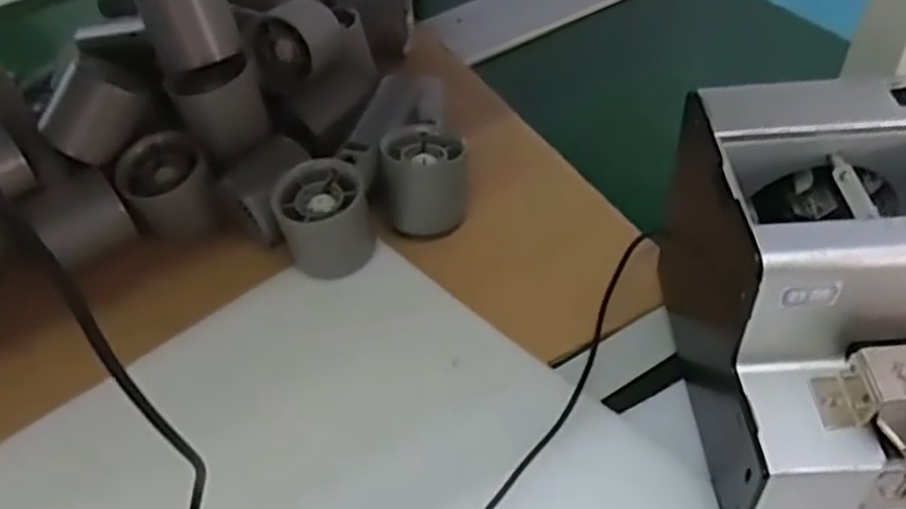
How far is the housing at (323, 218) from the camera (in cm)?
50.4
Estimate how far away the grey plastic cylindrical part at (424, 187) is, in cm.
54.1
